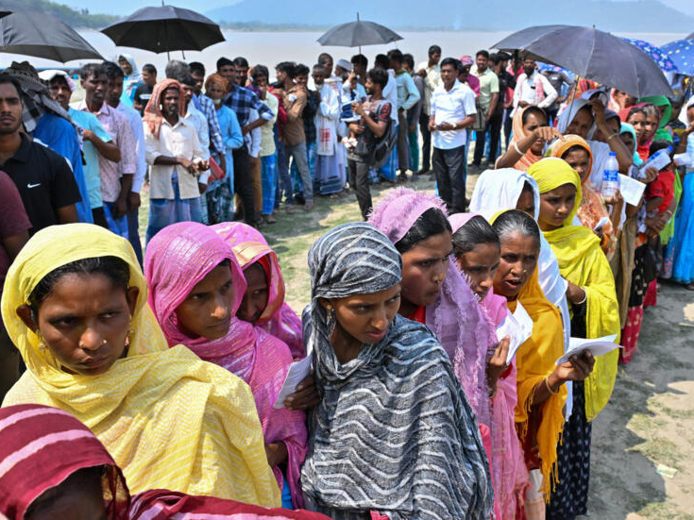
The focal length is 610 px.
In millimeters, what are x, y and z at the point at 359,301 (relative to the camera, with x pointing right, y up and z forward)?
(34, -111, 1639)

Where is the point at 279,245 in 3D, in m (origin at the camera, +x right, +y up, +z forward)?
(-0.83, 0.18, 7.67)

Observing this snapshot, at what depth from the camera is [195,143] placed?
20.5 feet

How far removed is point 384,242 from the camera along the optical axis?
5.50 ft

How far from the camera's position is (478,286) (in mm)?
2266

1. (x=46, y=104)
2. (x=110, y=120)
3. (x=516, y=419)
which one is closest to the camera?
(x=516, y=419)

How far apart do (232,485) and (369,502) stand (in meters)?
0.37

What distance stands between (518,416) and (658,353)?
307 cm

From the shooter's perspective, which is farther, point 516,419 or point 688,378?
point 688,378

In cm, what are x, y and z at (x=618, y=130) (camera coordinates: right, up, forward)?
(204, 97, 448)

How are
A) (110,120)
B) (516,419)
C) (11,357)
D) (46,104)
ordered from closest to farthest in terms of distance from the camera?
(516,419) → (11,357) → (46,104) → (110,120)

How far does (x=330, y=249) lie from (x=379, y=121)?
6288mm

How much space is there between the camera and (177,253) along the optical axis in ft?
6.14

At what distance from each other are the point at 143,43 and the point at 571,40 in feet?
16.2

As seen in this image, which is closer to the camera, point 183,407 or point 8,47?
point 183,407

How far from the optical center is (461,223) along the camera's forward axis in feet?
7.62

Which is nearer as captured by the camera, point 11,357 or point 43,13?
point 11,357

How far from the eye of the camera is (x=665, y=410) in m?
4.19

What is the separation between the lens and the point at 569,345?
2610 millimetres

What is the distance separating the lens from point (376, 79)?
25.8 ft

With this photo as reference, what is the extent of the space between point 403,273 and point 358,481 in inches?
26.6

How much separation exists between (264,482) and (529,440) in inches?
59.0

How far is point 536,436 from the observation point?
8.79 feet
